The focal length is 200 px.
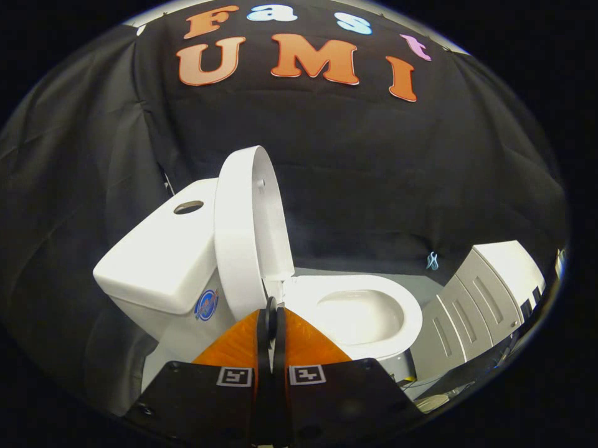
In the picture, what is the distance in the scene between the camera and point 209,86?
0.631 meters

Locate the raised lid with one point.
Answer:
[241,230]

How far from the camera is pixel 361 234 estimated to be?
1203mm

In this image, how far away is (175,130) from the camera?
31.29 inches

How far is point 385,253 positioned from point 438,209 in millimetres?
521

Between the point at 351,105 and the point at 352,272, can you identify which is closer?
the point at 351,105

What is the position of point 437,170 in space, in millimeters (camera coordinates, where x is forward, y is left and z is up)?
(911, -819, 350)

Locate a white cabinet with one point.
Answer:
(481, 292)

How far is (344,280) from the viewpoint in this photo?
63.4 centimetres

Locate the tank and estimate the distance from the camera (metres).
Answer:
[160,255], 0.195 metres

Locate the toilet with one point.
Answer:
(216, 292)

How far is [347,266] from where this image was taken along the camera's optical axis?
4.568 ft

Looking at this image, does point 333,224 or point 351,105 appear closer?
point 351,105

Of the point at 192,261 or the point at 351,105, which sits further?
the point at 351,105

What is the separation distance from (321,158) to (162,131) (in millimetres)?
846

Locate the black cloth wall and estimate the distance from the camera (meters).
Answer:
(365, 174), 0.955 meters

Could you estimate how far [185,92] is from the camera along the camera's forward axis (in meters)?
0.632

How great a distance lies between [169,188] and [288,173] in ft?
2.245

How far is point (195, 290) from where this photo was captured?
0.606 feet

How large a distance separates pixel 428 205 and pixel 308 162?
804mm

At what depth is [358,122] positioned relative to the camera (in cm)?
78.3

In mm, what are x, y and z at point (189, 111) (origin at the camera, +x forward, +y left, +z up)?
(710, 500, 640)

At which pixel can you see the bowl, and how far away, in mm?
(365,314), 620 mm
